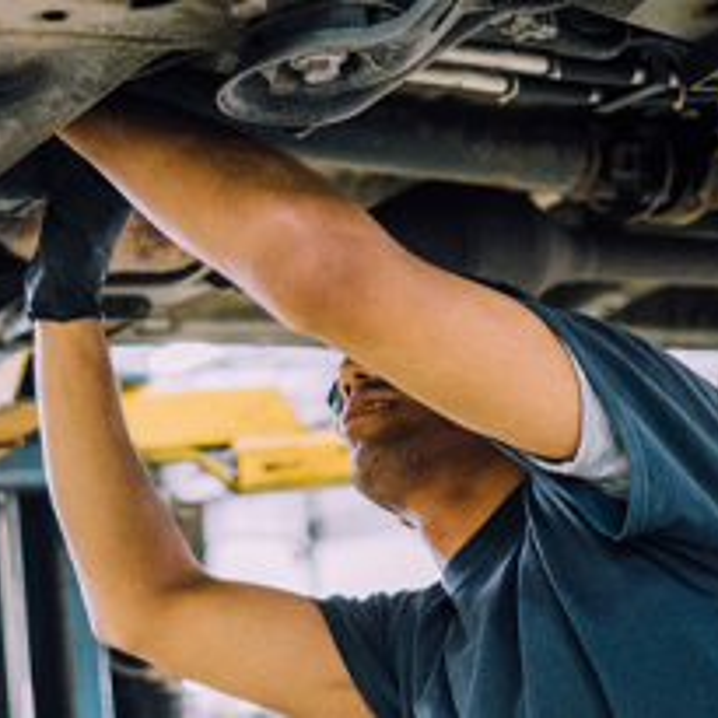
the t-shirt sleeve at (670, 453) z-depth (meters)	1.44
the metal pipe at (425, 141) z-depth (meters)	1.83
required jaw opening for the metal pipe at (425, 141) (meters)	0.07
